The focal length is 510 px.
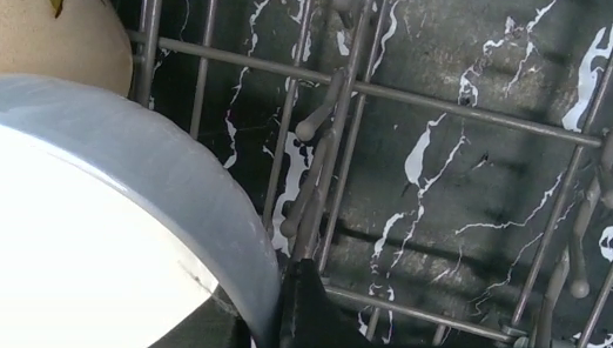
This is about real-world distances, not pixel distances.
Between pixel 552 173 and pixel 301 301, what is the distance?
0.587 ft

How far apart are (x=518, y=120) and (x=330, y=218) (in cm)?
10.0

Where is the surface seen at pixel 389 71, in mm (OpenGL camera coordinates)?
(38, 47, -240)

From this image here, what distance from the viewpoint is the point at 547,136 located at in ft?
0.770

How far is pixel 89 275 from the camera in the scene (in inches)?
5.93

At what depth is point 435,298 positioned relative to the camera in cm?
26.0

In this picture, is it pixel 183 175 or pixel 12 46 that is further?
pixel 12 46

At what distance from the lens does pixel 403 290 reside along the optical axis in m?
0.262

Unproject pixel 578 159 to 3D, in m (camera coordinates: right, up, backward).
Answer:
(0.124, 0.007, -0.234)

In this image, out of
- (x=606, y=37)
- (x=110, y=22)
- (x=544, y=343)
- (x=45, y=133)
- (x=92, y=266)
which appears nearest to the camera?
(x=45, y=133)

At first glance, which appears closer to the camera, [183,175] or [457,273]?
[183,175]

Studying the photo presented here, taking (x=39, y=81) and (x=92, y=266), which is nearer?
(x=39, y=81)

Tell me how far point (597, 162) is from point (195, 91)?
19.3 cm

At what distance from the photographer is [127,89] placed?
0.620 ft

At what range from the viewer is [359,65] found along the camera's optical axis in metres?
0.241

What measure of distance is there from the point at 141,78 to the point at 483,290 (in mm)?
203

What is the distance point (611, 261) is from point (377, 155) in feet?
0.404

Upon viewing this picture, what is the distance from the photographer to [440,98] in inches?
9.40

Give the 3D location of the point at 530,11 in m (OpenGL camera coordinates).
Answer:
(0.097, 0.070, -0.225)

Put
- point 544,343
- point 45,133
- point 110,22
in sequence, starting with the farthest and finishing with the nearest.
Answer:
1. point 544,343
2. point 110,22
3. point 45,133

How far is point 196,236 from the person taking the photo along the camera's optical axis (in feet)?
0.285

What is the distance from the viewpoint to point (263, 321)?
9.7 cm

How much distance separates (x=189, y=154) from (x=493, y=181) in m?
0.181
